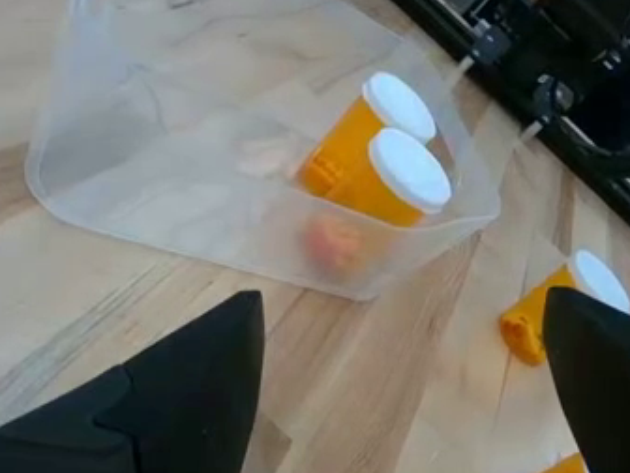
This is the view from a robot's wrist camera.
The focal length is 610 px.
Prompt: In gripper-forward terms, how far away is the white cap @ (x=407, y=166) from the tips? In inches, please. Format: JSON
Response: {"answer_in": 7}

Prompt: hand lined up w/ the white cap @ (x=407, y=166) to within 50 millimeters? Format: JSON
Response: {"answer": true}

